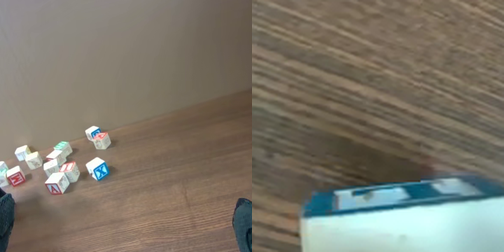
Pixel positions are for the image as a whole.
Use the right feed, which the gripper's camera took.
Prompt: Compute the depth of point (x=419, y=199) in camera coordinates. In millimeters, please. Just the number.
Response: 83

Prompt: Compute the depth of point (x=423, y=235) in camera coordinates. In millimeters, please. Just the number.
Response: 79

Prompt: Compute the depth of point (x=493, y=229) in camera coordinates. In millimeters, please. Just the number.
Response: 80

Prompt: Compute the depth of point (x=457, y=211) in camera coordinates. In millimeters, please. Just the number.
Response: 79

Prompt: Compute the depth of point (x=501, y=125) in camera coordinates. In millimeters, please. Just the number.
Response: 116

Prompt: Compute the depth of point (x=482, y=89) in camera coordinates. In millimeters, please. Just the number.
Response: 115

